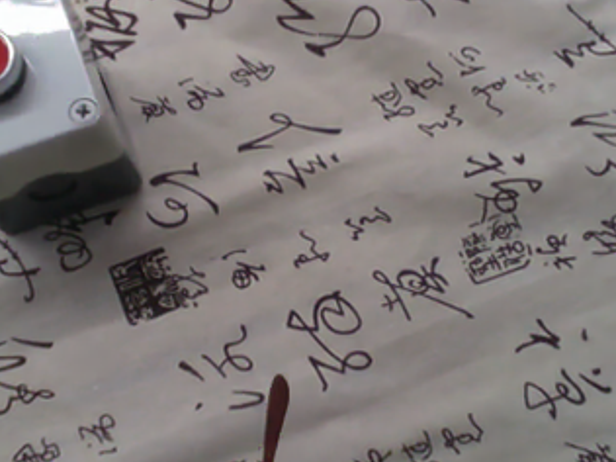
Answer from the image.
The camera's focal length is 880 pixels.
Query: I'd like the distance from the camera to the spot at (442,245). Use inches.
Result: Approximately 16.6 inches.
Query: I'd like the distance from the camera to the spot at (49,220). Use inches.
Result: Approximately 16.7 inches.
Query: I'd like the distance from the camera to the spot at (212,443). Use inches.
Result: Approximately 15.6 inches.
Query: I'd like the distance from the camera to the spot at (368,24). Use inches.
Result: Approximately 17.8 inches.
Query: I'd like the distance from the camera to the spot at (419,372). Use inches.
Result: Approximately 15.9 inches.
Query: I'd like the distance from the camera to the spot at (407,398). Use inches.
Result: Approximately 15.8 inches.
